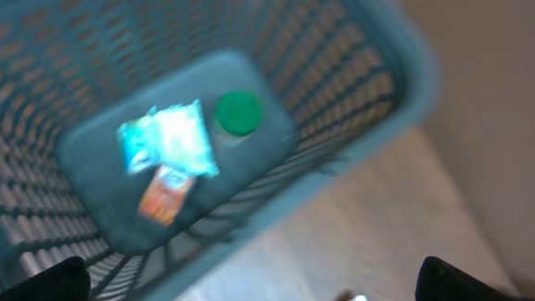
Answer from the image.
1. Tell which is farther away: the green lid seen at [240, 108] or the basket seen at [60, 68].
The green lid.
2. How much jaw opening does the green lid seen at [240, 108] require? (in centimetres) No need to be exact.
7 cm.
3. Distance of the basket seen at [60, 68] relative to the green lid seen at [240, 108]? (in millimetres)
230 mm.
